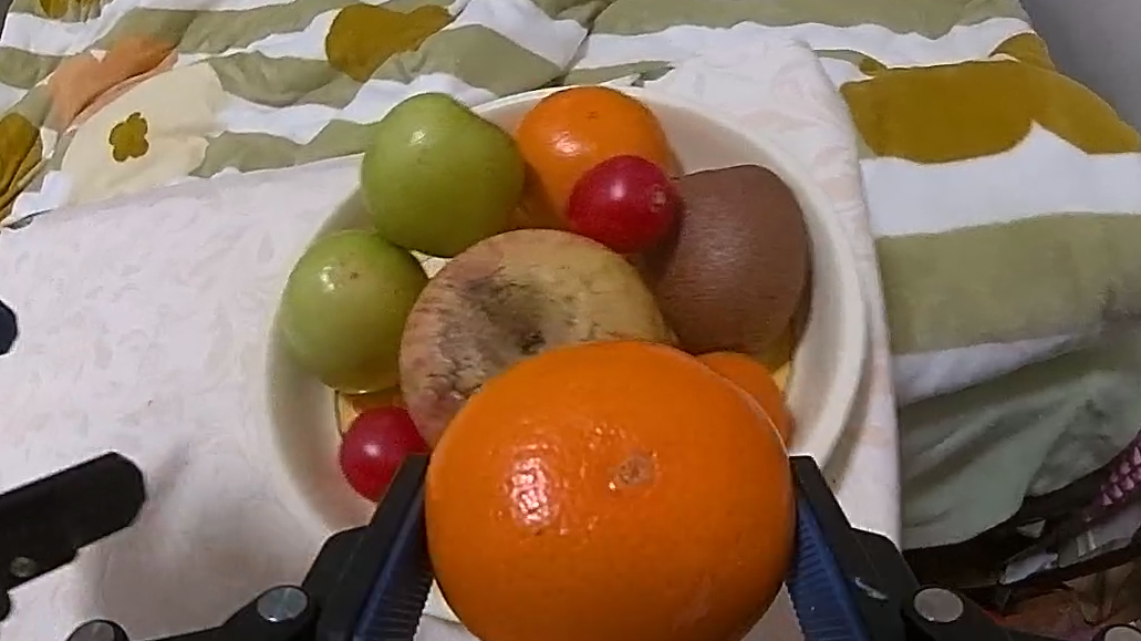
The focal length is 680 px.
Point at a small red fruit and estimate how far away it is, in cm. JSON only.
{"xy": [624, 206], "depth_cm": 19.1}
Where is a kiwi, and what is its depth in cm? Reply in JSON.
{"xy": [728, 280], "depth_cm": 19.6}
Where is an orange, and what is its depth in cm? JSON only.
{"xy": [612, 490], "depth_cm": 8.7}
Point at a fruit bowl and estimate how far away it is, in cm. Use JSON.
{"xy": [827, 365], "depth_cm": 18.7}
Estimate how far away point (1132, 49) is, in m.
0.575
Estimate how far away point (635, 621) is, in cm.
8.4
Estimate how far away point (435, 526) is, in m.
0.097
